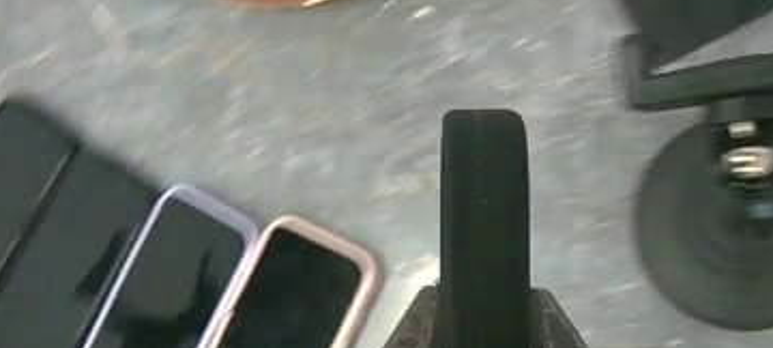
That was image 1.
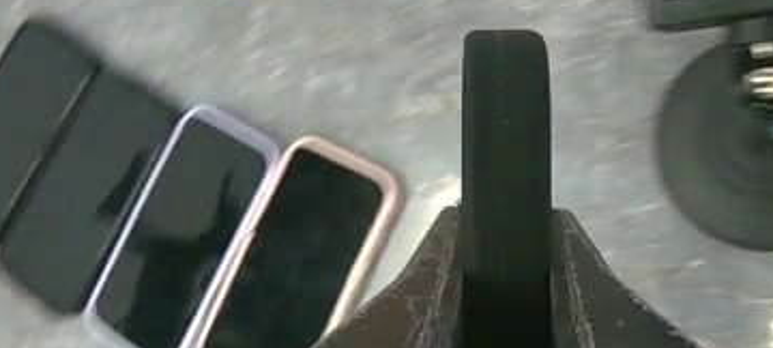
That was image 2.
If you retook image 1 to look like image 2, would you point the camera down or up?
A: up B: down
B
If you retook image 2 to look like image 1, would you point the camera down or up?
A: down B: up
B
